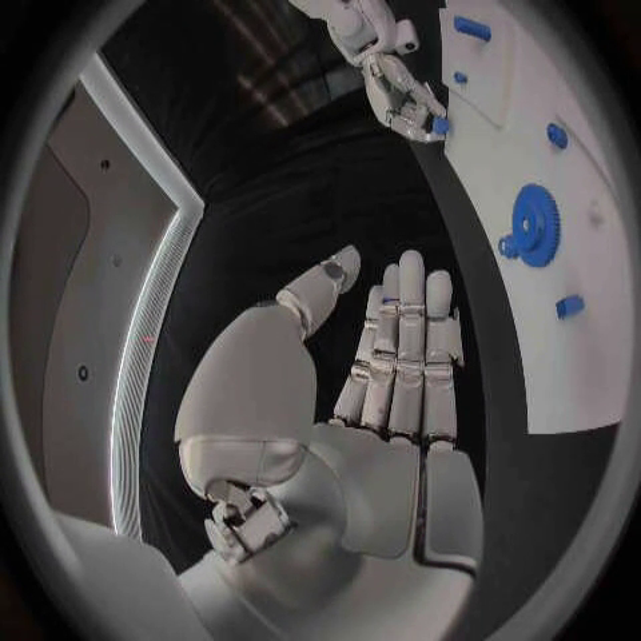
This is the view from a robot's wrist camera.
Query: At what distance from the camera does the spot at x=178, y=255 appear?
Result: Depth: 1.163 meters.
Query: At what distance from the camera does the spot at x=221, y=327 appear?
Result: Depth: 0.783 meters.
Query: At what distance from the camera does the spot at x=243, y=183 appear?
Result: Depth: 1.255 meters.
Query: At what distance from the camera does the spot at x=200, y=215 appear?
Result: Depth: 1.352 meters.
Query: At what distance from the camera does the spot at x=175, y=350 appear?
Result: Depth: 0.860 meters.
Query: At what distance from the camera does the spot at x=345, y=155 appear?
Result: Depth: 0.933 meters.
